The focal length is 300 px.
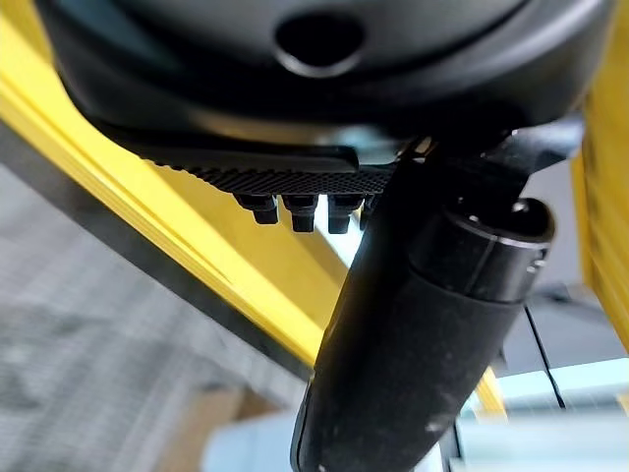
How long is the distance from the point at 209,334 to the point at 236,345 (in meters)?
0.098

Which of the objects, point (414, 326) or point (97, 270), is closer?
point (414, 326)

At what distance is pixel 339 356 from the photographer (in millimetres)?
85

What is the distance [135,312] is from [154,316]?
4.7 cm

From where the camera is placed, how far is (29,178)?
605 millimetres

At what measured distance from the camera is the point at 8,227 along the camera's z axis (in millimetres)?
556

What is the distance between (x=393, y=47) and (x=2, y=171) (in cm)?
83.9

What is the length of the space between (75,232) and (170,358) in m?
0.356

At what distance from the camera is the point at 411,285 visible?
6.5 centimetres

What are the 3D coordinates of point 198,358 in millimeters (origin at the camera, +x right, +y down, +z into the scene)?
(-347, 294, 791)

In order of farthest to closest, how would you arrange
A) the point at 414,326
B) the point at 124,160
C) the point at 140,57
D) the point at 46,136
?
the point at 124,160
the point at 46,136
the point at 414,326
the point at 140,57

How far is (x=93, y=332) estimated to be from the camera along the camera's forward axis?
61.9cm

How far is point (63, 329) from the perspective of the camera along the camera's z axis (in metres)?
0.580

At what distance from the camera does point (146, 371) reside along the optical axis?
2.230 ft

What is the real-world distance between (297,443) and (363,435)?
4.4 cm

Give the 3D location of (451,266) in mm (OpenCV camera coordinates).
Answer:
(25, 4, 60)

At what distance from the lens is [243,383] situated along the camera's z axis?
34.67 inches

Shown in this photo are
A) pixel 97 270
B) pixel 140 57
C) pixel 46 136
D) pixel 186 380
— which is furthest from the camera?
pixel 186 380

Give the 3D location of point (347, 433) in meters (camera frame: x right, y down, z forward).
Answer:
(0.006, 0.057, 0.091)

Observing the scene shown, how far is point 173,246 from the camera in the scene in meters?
0.653

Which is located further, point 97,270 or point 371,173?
point 97,270

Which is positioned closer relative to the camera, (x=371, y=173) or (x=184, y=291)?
(x=371, y=173)
